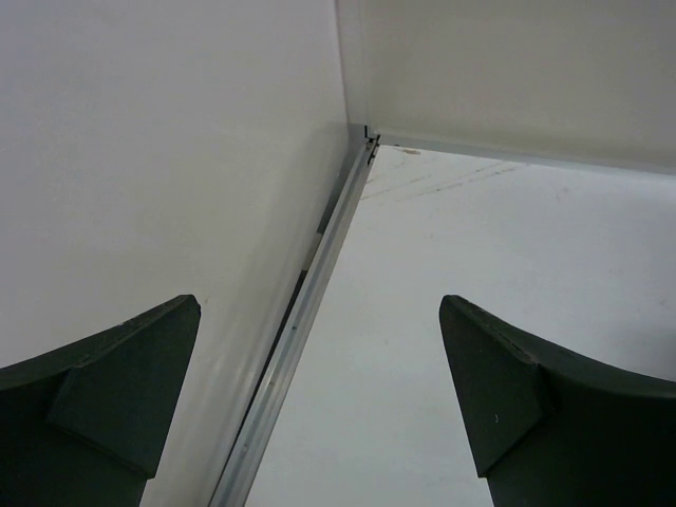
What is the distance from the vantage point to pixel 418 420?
1.572 ft

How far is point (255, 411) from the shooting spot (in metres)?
0.53

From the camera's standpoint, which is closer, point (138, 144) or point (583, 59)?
point (138, 144)

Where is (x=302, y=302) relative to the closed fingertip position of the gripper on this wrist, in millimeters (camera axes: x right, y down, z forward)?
(-50, 47, 461)

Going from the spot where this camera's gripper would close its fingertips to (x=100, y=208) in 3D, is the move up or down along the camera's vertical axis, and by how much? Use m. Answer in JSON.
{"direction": "up", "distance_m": 0.051}

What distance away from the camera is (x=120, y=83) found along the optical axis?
27.4 centimetres

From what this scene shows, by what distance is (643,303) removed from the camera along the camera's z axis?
516mm

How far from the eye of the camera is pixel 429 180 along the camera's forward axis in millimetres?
672

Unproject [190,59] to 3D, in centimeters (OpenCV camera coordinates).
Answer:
(-12.2, -16.3, 33.3)

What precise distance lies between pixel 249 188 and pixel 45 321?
25.9 centimetres

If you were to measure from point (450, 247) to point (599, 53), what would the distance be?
312 mm

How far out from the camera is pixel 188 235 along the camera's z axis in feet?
1.24

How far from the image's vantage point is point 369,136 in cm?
77.3

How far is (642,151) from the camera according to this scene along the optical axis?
0.62m

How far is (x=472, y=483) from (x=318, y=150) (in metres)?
0.50

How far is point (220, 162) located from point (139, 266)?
0.13 metres

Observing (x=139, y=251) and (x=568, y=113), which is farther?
(x=568, y=113)

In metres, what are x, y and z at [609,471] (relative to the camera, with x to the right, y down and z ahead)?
(0.043, 0.034, 0.065)

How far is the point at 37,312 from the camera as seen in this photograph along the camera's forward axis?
0.25 metres

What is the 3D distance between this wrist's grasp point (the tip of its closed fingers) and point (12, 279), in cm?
19.7

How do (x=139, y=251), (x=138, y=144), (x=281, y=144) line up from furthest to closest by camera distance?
(x=281, y=144)
(x=139, y=251)
(x=138, y=144)

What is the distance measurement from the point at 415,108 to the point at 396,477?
552mm

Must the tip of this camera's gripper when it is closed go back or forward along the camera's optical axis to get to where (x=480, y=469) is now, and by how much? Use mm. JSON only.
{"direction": "back", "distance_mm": 36}

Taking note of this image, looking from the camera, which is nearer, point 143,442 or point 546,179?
point 143,442

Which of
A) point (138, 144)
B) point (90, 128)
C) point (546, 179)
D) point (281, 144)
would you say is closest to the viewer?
point (90, 128)

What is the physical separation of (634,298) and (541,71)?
0.33 meters

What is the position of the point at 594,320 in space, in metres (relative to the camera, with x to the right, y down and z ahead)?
(0.317, 0.077, 0.513)
